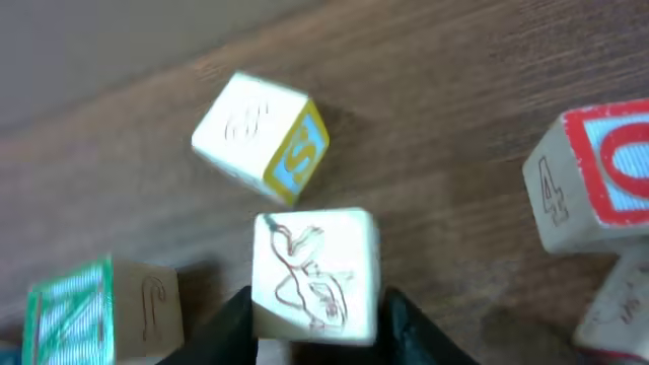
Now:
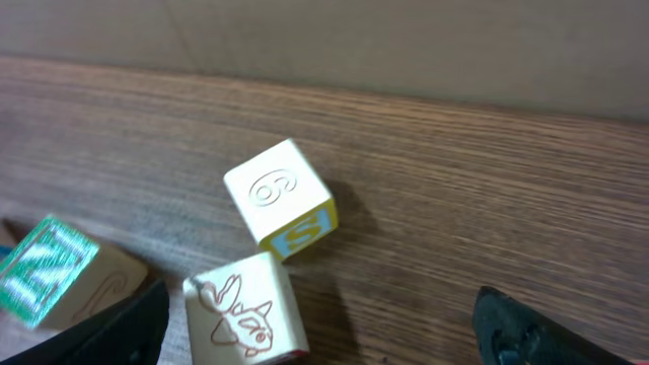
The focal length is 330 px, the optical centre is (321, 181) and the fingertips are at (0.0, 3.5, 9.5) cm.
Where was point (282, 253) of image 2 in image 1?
[291, 190]
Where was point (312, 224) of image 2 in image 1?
[305, 141]
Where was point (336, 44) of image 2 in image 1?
out of view
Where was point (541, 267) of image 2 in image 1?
[533, 71]
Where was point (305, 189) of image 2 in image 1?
[279, 102]
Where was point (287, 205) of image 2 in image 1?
[271, 127]
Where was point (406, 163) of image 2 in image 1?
[359, 55]
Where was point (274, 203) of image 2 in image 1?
[256, 133]
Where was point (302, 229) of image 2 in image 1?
[298, 151]
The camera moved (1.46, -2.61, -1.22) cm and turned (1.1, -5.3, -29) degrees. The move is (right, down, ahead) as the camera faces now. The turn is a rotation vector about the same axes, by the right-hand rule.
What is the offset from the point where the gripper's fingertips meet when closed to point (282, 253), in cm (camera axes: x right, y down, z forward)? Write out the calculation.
In image 1: (291, 190)
Lens distortion: small
With the camera's turn undone = (291, 190) rotated by (-1.1, 5.3, 29) degrees = (318, 188)
Shift in y = 188 - 253 = -65 px
Pixels from centre = 188 - 181 = 7 px
Depth = (focal length * move down - pixels from centre * move ahead) / shift = (330 * (-2.61) - 7 * (-1.22)) / (-65) = (-861.3 - (-8.54)) / (-65) = -852.76 / (-65) = 13.1 cm
Right of the camera = (x - centre x) * depth / focal length = (282 - 321) * 13.1 / 330 = -1.5 cm
Down from the camera = (y - centre y) * depth / focal length = (253 - 181) * 13.1 / 330 = 2.9 cm
From the fingertips = (right, down, depth) - fingertips = (-1.5, 2.9, 13.1) - (0.0, 3.5, 9.5) = (-1.5, -0.6, 3.6) cm
Between the fingers? no
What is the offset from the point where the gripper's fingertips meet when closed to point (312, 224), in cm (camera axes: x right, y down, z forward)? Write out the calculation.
In image 1: (305, 141)
Lens distortion: small
With the camera's turn undone = (305, 141) rotated by (-1.1, 5.3, 29) degrees = (354, 152)
Shift in y = 152 - 224 = -72 px
Pixels from centre = 152 - 181 = -29 px
Depth = (focal length * move down - pixels from centre * move ahead) / shift = (330 * (-2.61) - (-29) * (-1.22)) / (-72) = (-861.3 - 35.38) / (-72) = -896.68 / (-72) = 12.5 cm
Right of the camera = (x - centre x) * depth / focal length = (312 - 321) * 12.5 / 330 = -0.3 cm
Down from the camera = (y - centre y) * depth / focal length = (224 - 181) * 12.5 / 330 = 1.6 cm
From the fingertips = (right, down, depth) - fingertips = (-0.3, 1.6, 12.5) - (0.0, 3.5, 9.5) = (-0.3, -1.9, 3.0) cm
Between the fingers? no
